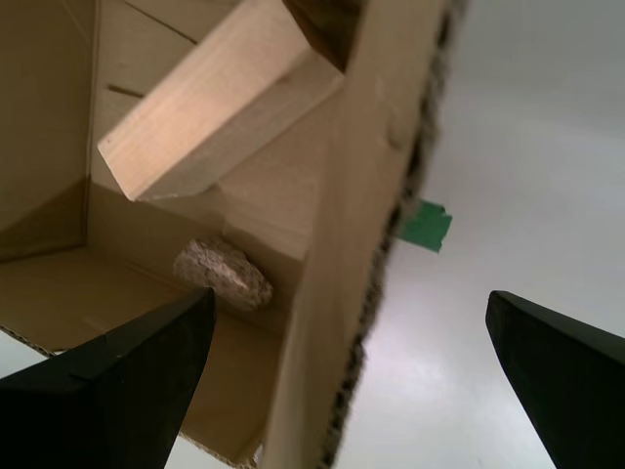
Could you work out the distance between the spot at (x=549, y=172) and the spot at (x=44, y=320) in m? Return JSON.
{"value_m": 0.280}
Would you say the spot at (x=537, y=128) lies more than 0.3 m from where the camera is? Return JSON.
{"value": false}
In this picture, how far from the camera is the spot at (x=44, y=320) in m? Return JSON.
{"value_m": 0.207}
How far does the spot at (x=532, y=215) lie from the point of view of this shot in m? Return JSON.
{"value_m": 0.194}
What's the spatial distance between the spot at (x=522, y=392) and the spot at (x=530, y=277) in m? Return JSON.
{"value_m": 0.128}
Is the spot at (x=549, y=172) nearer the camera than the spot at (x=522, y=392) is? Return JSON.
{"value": false}
